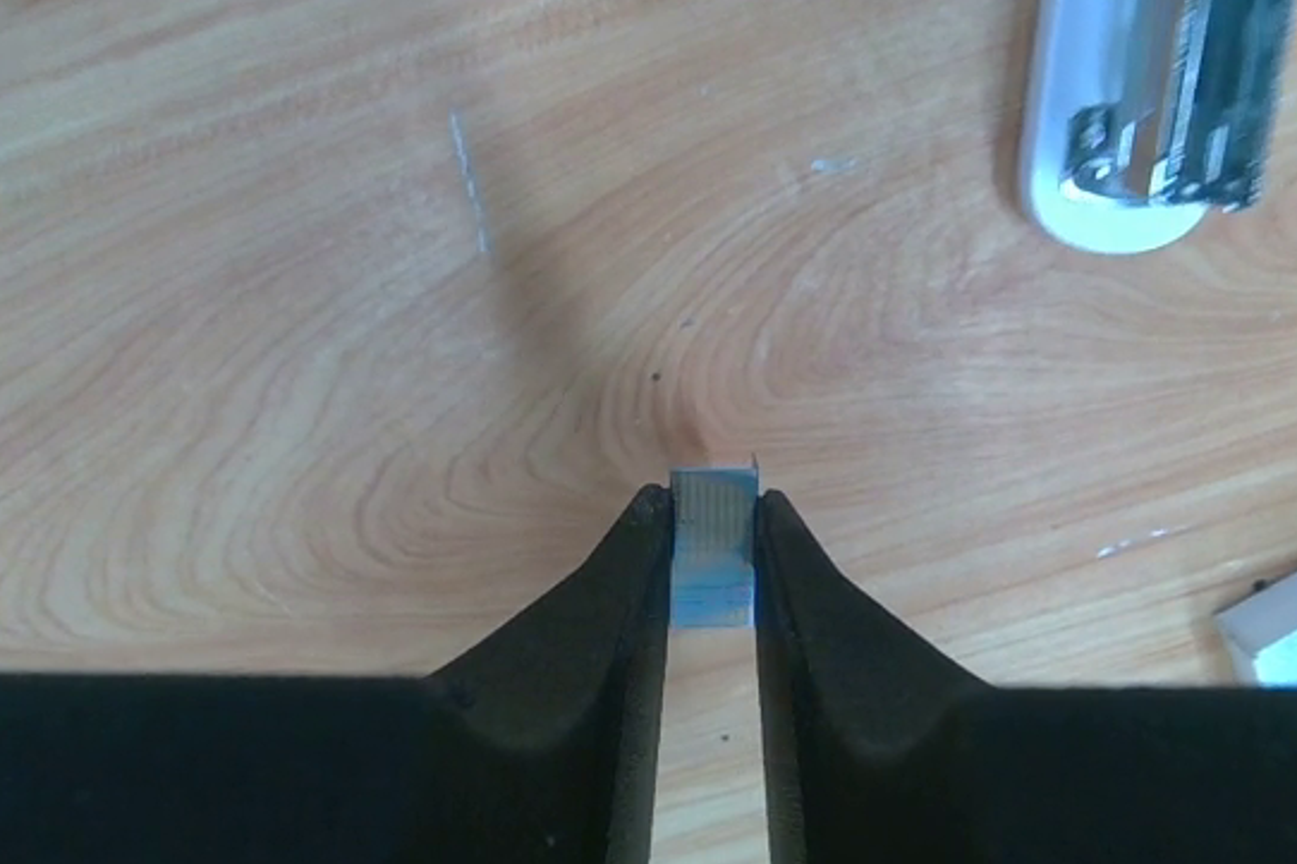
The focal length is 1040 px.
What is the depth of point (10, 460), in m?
0.16
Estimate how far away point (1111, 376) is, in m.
0.18
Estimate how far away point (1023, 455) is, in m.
0.18
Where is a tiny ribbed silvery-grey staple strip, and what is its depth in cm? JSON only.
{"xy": [714, 491], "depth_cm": 14.3}
